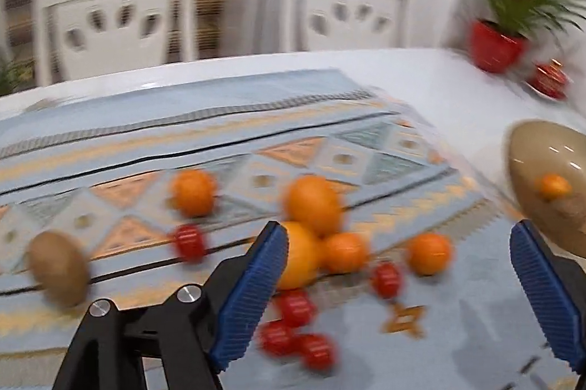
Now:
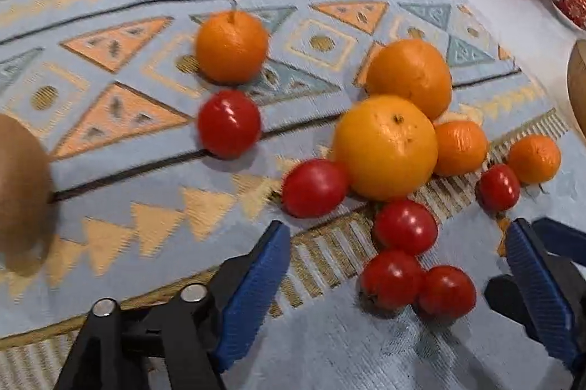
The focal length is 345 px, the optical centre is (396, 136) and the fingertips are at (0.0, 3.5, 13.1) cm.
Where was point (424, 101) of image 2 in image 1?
[314, 224]
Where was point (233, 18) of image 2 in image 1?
[190, 176]
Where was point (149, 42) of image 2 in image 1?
[146, 189]
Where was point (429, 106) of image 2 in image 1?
[320, 227]
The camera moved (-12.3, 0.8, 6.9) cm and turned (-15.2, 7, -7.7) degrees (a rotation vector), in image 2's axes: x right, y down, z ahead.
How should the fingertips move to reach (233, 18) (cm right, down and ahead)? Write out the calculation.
In image 1: (190, 176)
Lens distortion: too large to triangulate
Depth ~ 17.1 cm
Right of the camera ~ -9.3 cm
Down from the camera ~ -6.7 cm
From the fingertips = (right, down, depth) - fingertips = (-9.3, -6.7, 17.1) - (0.0, 3.5, 13.1) = (-9.3, -10.2, 4.0) cm
Would the fingertips close on that exact spot? no
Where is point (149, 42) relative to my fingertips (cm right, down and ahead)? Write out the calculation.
In image 1: (146, 189)
Lens distortion: too large to triangulate
Depth ~ 17.1 cm
Right of the camera ~ -15.7 cm
Down from the camera ~ -6.0 cm
From the fingertips = (right, down, depth) - fingertips = (-15.7, -6.0, 17.1) - (0.0, 3.5, 13.1) = (-15.7, -9.5, 4.0) cm
Would the fingertips close on that exact spot? no
